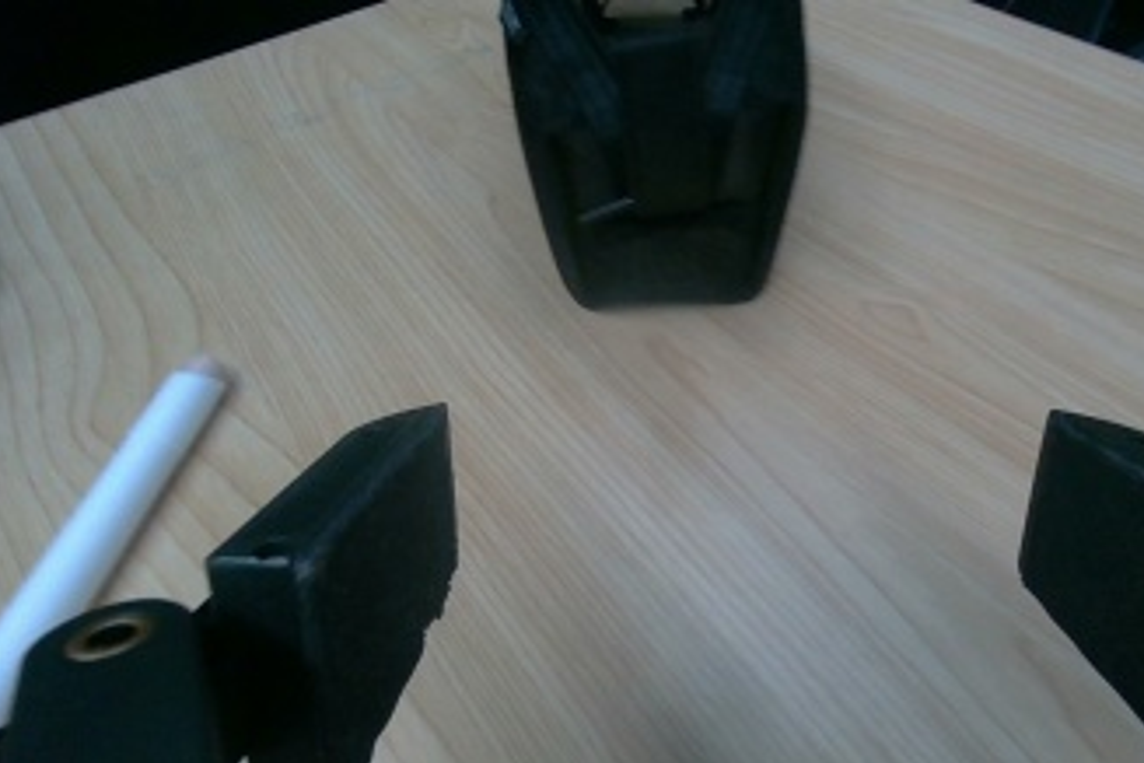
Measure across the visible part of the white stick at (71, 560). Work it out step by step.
Actual span ≈ 1.4 cm
Edges: (49, 545), (103, 583)
Apparent span = √((103 − 49)² + (583 − 545)²) = 66 px
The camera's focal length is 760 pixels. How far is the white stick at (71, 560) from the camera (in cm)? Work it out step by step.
Distance from the camera = focal length × actual span ÷ apparent span = 760 × 1.4 ÷ 66 = 16.1 cm
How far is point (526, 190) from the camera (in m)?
0.26
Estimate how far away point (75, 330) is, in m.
0.23
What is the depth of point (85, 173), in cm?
28.1
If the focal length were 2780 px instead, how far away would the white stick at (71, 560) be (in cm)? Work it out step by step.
Distance from the camera = focal length × actual span ÷ apparent span = 2780 × 1.4 ÷ 66 = 59.0 cm
